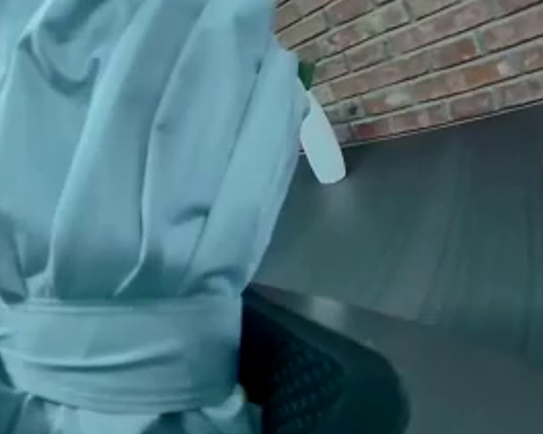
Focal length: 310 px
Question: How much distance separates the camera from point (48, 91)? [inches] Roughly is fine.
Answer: 2 in

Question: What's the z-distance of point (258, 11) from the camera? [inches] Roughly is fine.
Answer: 3 in

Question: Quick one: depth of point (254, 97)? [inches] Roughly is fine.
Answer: 3 in

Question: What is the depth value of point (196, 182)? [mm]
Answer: 65 mm

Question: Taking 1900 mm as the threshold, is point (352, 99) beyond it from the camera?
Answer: no

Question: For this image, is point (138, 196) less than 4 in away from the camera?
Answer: yes

